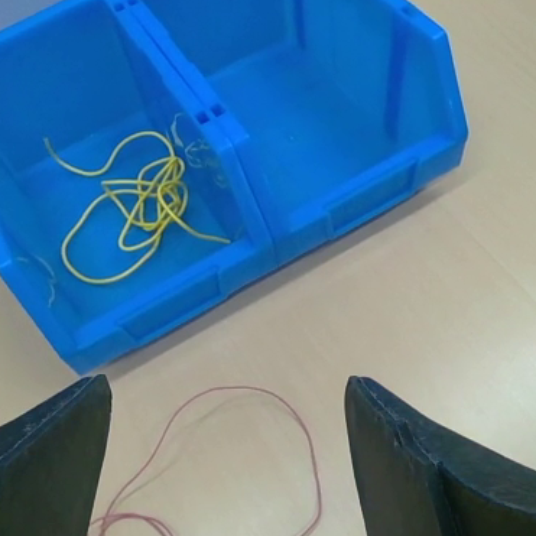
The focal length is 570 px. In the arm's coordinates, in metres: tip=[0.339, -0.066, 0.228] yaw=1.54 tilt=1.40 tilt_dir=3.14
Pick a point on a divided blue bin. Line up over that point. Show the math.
Divided blue bin: at (299, 85)
Where the gripper would land: (299, 526)
Gap right in the image: about 0.021 m
Gap up in the image: about 0.360 m
Image right, in the arm's axes = (cos(yaw), sin(yaw)) = (cos(1.54), sin(1.54)) = (0.031, 1.000)
Image up, in the arm's axes = (-sin(yaw), cos(yaw)) = (-1.000, 0.031)
Move = gap right * image right + gap up * image up = 0.021 * (0.031, 1.000) + 0.360 * (-1.000, 0.031) = (-0.359, 0.032) m
Target = tip + move = (0.339, -0.066) + (-0.359, 0.032) = (-0.020, -0.034) m
Length of the move = sqrt((-0.359)^2 + 0.032^2) = 0.360 m
Lined up already (within 0.02 m)? 0.360 >= 0.02, so no
